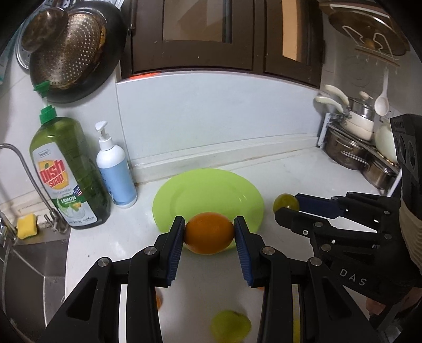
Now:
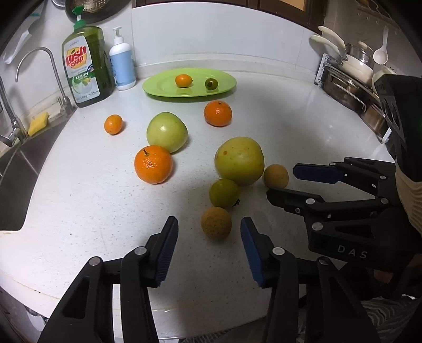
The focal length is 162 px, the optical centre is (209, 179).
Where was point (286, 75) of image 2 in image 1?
[292, 149]
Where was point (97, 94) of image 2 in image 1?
[95, 220]
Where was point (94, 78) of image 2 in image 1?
[85, 203]
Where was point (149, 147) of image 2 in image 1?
out of view
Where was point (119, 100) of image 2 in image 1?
[126, 233]
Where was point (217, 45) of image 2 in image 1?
[225, 132]
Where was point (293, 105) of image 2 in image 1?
hidden
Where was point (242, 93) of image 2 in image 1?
[268, 211]
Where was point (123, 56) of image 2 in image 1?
[117, 170]
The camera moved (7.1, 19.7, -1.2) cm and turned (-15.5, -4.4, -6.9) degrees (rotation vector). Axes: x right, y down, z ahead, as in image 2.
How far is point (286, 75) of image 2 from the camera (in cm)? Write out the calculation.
Same point in image 1: (292, 149)
Lens distortion: too large to triangulate
Estimated depth ~ 49.3 cm
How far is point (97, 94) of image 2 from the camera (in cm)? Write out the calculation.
Same point in image 1: (95, 220)
Lens distortion: too large to triangulate
Estimated depth ~ 30.0 cm
